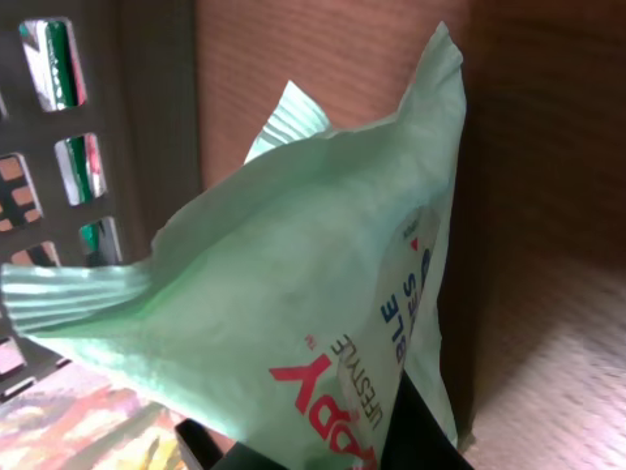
Of the spot at pixel (489, 221) and the spot at pixel (52, 128), the more distant from the viewpoint is the spot at pixel (52, 128).
Measured from the camera, the spot at pixel (138, 107) is 15.9 centimetres away.
Of the spot at pixel (558, 435) and the spot at pixel (137, 20), the camera is farther from the spot at pixel (137, 20).
The picture puts the spot at pixel (488, 25) at a depth of 8.1 centimetres.
The estimated depth of the spot at pixel (579, 358) from the camera is 9.1 centimetres.
The estimated distance from the spot at pixel (138, 107) to the spot at pixel (579, 358) is 15.9 centimetres.
